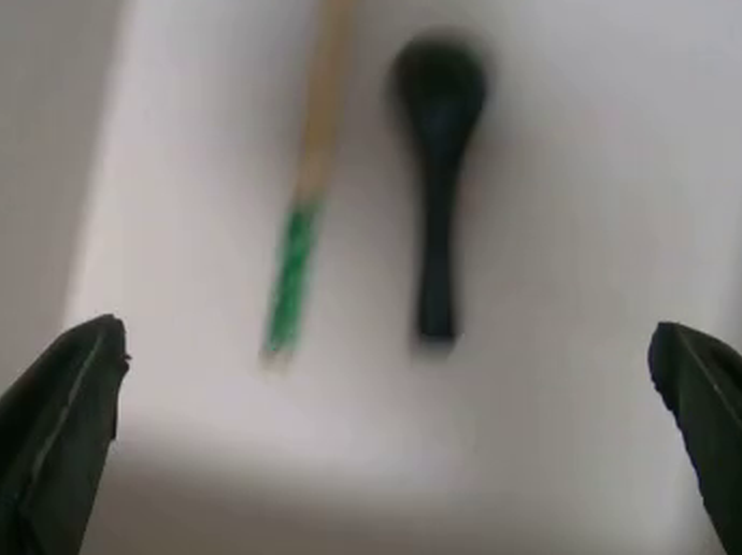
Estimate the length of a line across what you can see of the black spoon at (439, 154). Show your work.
Physical size ≈ 14.0 cm
Opposite edges: (439, 37), (439, 343)
Apparent size = 343 - 37 = 306 px
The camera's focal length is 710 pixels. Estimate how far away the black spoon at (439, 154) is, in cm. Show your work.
Distance = focal length * physical size / apparent size = 710 * 14.0 / 306 = 32.5 cm
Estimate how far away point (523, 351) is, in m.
0.319
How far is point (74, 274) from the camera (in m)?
0.339
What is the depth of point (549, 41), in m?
0.319
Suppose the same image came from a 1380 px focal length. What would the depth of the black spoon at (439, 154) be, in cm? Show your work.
Distance = focal length * physical size / apparent size = 1380 * 14.0 / 306 = 63.1 cm
